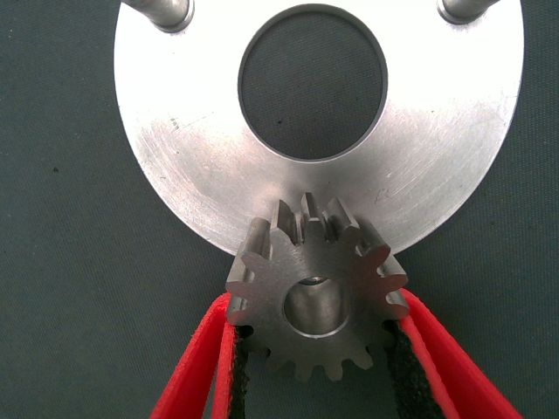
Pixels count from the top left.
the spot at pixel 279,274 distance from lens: 7.3 cm
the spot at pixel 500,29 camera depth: 11.0 cm
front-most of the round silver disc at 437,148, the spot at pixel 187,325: the round silver disc at 437,148
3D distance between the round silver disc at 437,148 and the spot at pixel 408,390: 8.5 cm
